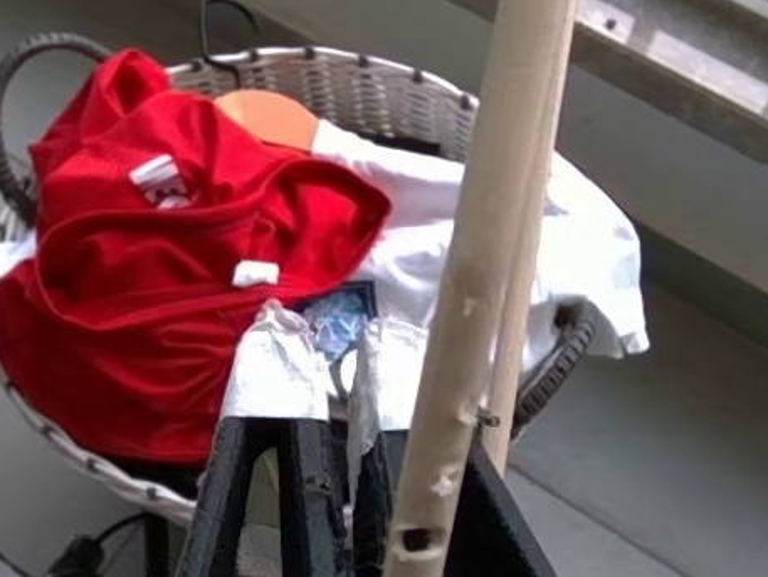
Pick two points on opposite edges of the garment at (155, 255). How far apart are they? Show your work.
Real size ≈ 20.8 cm
Edges: (35, 406), (252, 136)
Apparent size = sqrt((252 - 35)^2 + (406 - 136)^2) = 346 px
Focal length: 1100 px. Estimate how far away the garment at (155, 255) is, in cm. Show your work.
Depth = focal length * real size / apparent size = 1100 * 20.8 / 346 = 66.1 cm
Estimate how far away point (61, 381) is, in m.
0.659
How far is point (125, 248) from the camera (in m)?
0.621
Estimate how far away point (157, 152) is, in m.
0.636
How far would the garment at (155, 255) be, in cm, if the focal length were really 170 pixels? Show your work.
Depth = focal length * real size / apparent size = 170 * 20.8 / 346 = 10.2 cm
